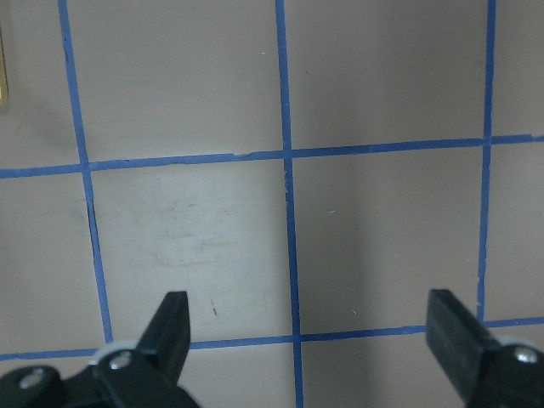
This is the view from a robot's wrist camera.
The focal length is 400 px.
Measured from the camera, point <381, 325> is 20.2in away.
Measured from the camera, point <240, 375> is 20.5in away.
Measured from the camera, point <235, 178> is 18.7in away.
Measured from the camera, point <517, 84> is 18.3in away.
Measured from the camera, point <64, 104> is 17.9in away.
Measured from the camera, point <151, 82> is 17.8in away.
